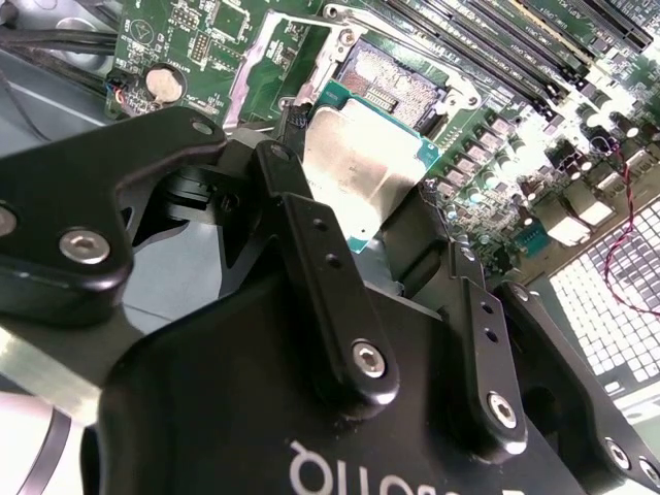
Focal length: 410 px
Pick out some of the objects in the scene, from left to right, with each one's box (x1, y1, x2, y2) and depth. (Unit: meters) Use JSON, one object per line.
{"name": "black cable", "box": [0, 28, 118, 45], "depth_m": 0.226}
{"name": "black cable", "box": [0, 42, 107, 100], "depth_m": 0.251}
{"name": "black cable", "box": [16, 41, 114, 56], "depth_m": 0.230}
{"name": "green motherboard", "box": [107, 0, 660, 268], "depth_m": 0.219}
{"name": "white round object", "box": [145, 67, 184, 103], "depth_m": 0.229}
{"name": "white round object", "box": [467, 188, 485, 204], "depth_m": 0.274}
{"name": "white round object", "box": [483, 171, 500, 189], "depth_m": 0.266}
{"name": "white round object", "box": [497, 156, 518, 176], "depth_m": 0.257}
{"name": "white round object", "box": [512, 139, 530, 159], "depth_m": 0.254}
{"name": "white round object", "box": [582, 107, 602, 128], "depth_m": 0.231}
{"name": "white round object", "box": [594, 94, 617, 114], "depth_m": 0.225}

